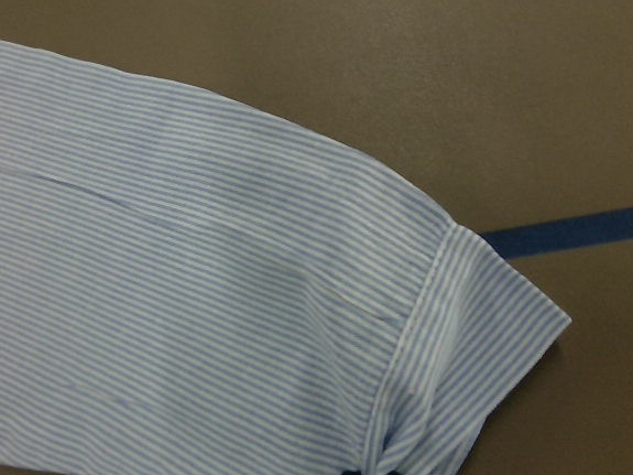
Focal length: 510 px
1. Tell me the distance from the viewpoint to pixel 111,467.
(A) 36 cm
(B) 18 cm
B
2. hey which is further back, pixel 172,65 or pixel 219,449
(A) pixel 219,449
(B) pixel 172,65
B
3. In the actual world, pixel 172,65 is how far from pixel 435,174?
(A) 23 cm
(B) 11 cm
B
